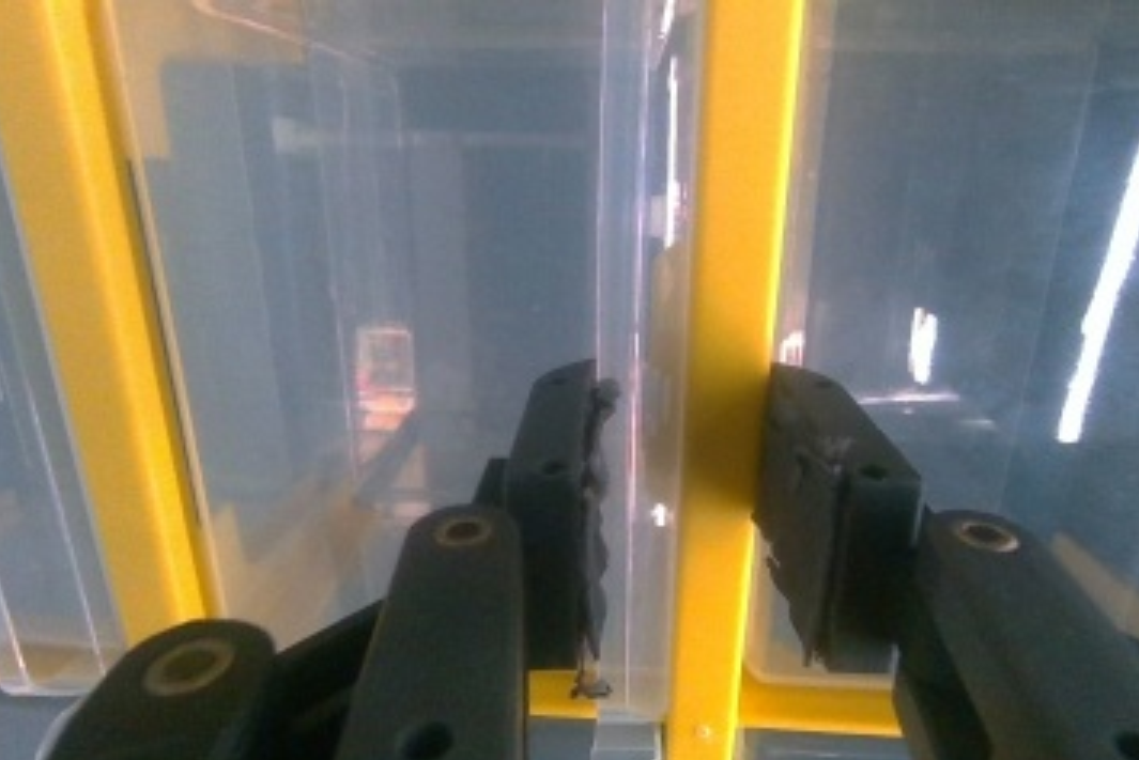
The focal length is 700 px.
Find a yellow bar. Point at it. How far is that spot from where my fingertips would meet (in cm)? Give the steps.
Where the fingertips would meet: pixel (666, 424), depth ≈ 11.2 cm
Yellow bar: pixel (726, 322), depth ≈ 9.5 cm
Forward = object depth - fingertip depth = 9.5 - 11.2 = -1.7 cm
Right of the fingertips ≈ 0.7 cm
Down from the fingertips ≈ -1.5 cm
Total distance = sqrt(forward^2 + right^2 + down^2) = sqrt((-1.7)^2 + 0.7^2 + (-1.5)^2) = 2.4 cm
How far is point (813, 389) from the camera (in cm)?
8.4
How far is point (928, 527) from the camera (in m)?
0.070
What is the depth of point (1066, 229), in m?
0.168
